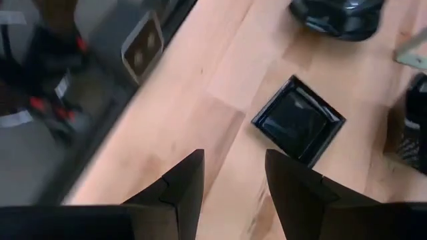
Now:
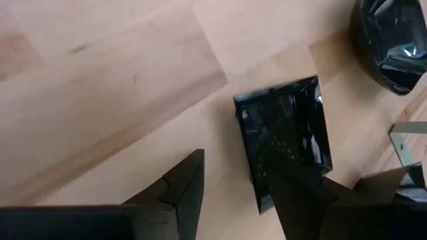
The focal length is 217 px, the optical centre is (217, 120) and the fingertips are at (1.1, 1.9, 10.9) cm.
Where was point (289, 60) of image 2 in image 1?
[274, 74]
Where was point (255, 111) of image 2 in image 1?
[269, 119]
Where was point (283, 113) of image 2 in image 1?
[294, 104]
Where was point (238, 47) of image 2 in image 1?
[239, 91]
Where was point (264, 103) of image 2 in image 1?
[271, 111]
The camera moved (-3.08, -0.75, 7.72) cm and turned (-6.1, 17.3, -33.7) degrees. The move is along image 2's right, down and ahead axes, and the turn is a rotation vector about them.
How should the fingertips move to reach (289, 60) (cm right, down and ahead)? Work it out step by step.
In image 1: (274, 74)
Lens distortion: small
Corrected for the turn = (274, 74) rotated by (6.1, -17.3, 33.7) degrees = (233, 73)
Disparity in x = 233 − 289 = -56 px
Pixels from centre = 233 − 217 = 16 px
Depth = (focal length × move right − pixels from centre × move ahead) / disparity = (217 × (-3.08) − 16 × 7.72) / (-56) = (-668.36 − 123.52) / (-56) = -791.88 / (-56) = 14.1 cm
Right of the camera = (x − centre x) × depth / focal length = (289 − 217) × 14.1 / 217 = 4.7 cm
Down from the camera = (y − centre y) × depth / focal length = (60 − 120) × 14.1 / 217 = -3.9 cm
Offset = (right, down, depth) − fingertips = (4.7, -3.9, 14.1) − (1.1, 1.9, 10.9) = (3.6, -5.8, 3.2) cm
Between the fingers? no
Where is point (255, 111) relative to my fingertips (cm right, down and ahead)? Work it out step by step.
In image 1: (269, 119)
Lens distortion: small
Corrected for the turn = (269, 119) rotated by (6.1, -17.3, 33.7) degrees = (205, 107)
Disparity in x = 205 − 255 = -50 px
Pixels from centre = 205 − 217 = -12 px
Depth = (focal length × move right − pixels from centre × move ahead) / disparity = (217 × (-3.08) − (-12) × 7.72) / (-50) = (-668.36 − (-92.64)) / (-50) = -575.72 / (-50) = 11.5 cm
Right of the camera = (x − centre x) × depth / focal length = (255 − 217) × 11.5 / 217 = 2.0 cm
Down from the camera = (y − centre y) × depth / focal length = (111 − 120) × 11.5 / 217 = -0.5 cm
Offset = (right, down, depth) − fingertips = (2.0, -0.5, 11.5) − (1.1, 1.9, 10.9) = (0.9, -2.4, 0.6) cm
Between the fingers? no
